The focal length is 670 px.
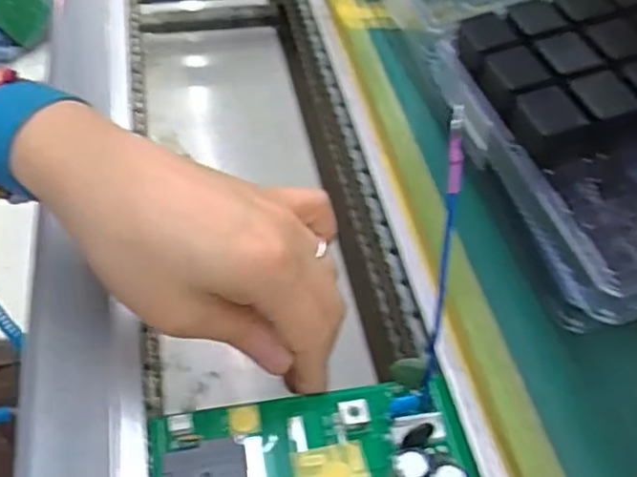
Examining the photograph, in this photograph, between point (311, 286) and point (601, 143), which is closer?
point (311, 286)

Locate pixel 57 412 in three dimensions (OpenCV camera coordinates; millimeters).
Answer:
(-104, 69, 262)

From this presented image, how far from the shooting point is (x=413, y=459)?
243 millimetres

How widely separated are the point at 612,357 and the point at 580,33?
151 millimetres

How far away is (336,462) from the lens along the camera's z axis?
0.262m

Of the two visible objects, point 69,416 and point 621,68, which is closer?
point 69,416

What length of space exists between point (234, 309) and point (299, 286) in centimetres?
2.9

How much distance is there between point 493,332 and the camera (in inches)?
11.40

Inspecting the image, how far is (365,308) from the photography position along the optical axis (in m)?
0.439

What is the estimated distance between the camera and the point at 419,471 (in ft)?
0.789

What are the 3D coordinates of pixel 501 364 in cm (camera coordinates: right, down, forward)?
(7.6, 5.3, 28.3)

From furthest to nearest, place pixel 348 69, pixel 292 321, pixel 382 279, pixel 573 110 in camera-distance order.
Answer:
pixel 348 69 → pixel 382 279 → pixel 573 110 → pixel 292 321

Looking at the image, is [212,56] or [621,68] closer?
[621,68]

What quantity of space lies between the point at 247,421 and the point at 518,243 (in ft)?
0.511

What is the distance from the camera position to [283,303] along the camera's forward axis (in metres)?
0.243

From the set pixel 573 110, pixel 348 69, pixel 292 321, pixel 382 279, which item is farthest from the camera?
pixel 348 69

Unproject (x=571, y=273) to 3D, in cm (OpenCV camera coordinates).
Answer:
(10.3, 1.4, 27.7)

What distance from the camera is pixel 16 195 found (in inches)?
10.70

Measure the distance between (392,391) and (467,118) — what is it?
0.455 ft

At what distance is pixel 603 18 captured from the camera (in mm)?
328

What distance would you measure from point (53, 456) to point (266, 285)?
0.107 m

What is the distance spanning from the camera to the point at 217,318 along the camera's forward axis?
0.250 m

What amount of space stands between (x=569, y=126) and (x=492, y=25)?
0.077 meters
